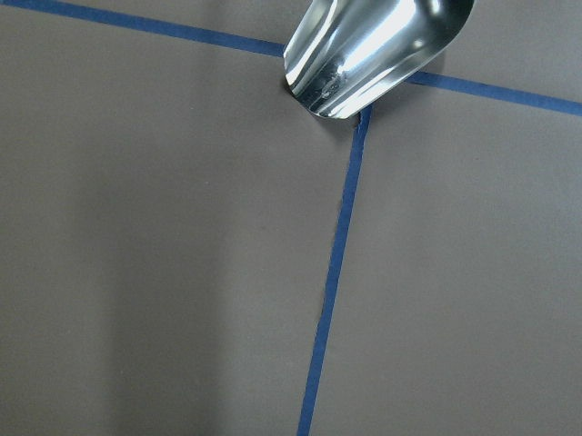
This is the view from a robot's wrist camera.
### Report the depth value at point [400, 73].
~300 millimeters

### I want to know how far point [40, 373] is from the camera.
~345 millimeters

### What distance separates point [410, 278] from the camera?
~346 millimeters

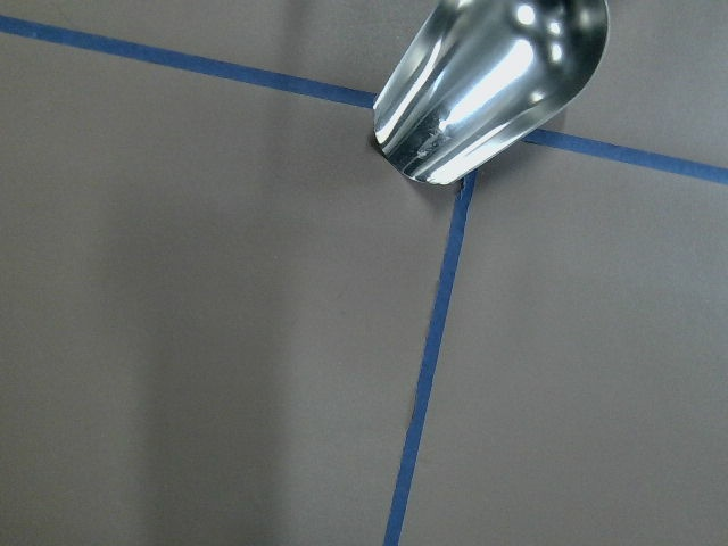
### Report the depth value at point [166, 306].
~346 millimeters

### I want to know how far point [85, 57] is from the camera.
~333 millimeters

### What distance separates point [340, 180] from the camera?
~343 millimeters

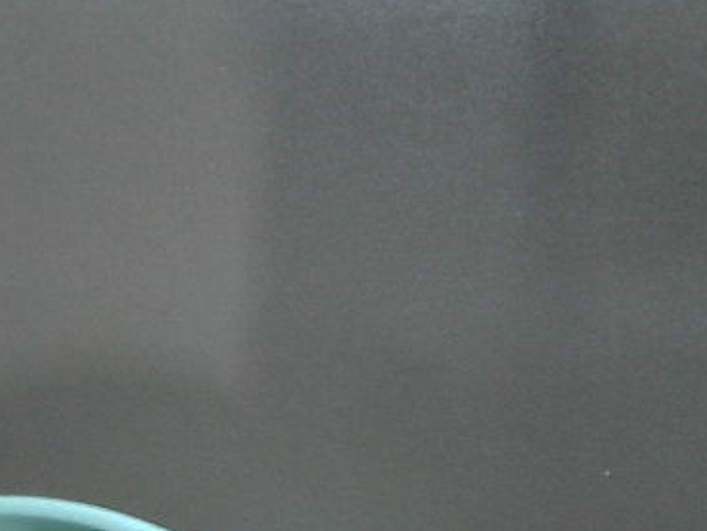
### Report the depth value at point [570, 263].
~196 millimeters

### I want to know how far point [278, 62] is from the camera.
~208 millimeters

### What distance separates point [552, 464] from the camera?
~190 millimeters

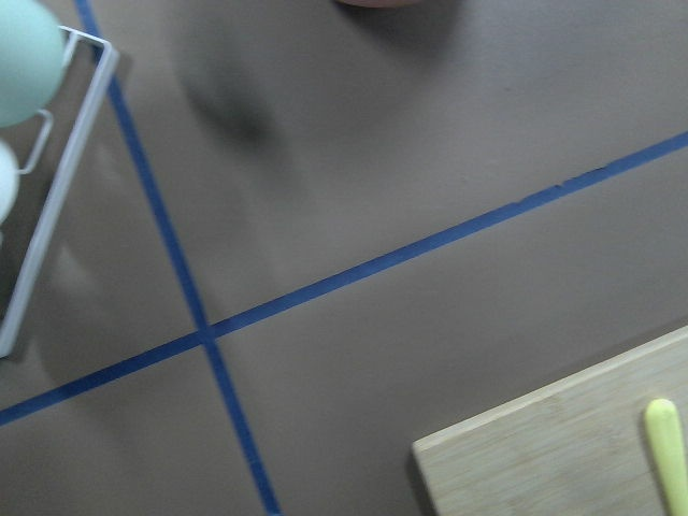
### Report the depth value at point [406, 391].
~342 millimeters

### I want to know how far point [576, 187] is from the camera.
~350 millimeters

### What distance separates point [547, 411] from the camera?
~328 millimeters

